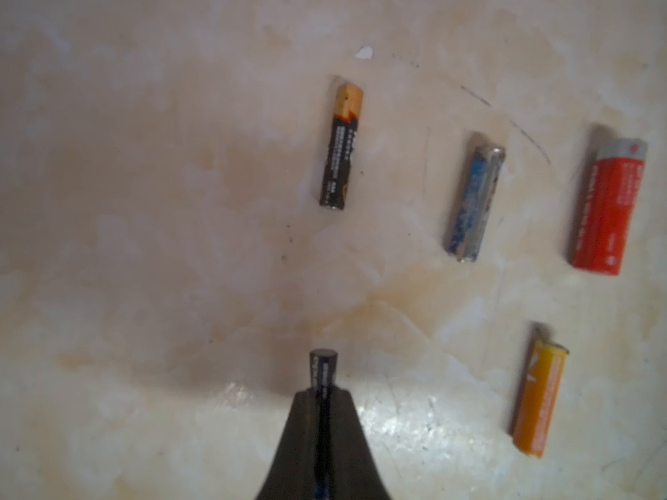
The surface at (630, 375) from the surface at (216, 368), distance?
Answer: ~17.4 centimetres
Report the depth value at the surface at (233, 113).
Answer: ~10.8 centimetres
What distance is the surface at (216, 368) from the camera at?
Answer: ~11.3 centimetres
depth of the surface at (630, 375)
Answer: ~12.6 centimetres
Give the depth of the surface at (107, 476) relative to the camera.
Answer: ~11.2 centimetres
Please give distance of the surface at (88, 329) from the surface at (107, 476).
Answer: ~5.8 centimetres
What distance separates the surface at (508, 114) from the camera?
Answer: ~11.7 centimetres
